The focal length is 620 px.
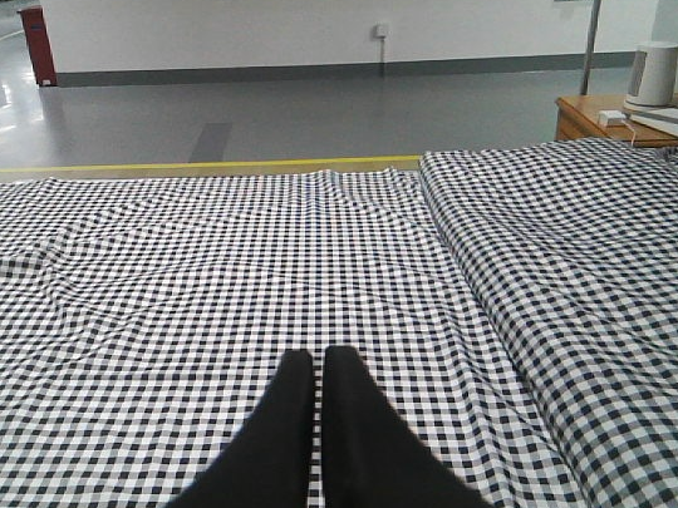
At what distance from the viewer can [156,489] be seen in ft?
2.175

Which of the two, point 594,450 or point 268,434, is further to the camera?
point 594,450

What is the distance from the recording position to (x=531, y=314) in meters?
0.834

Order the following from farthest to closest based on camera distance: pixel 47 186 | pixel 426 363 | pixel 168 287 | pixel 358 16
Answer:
pixel 358 16, pixel 47 186, pixel 168 287, pixel 426 363

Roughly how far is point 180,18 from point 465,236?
4098 mm

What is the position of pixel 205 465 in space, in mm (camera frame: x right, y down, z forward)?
(-147, 233, 690)

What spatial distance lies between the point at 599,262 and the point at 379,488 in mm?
944

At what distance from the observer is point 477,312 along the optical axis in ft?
3.085

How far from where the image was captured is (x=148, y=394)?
0.797 meters

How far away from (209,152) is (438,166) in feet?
7.076

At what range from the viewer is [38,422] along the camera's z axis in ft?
2.484

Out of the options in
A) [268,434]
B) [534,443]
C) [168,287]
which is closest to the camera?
[268,434]

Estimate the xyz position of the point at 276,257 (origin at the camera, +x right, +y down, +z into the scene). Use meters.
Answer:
(-0.112, 0.007, 1.115)

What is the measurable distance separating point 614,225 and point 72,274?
919 mm

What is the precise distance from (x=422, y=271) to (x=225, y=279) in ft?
1.098

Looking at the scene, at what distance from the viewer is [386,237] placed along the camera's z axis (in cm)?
118.1

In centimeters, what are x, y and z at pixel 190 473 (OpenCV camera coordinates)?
(-16.2, 23.8, 68.2)

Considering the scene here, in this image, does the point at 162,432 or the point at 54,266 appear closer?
the point at 162,432

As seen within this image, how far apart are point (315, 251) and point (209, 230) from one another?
0.779ft

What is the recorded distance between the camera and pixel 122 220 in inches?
50.10

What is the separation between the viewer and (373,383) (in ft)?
0.339

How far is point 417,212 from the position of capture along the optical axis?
127.5 centimetres

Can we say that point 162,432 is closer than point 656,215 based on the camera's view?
Yes
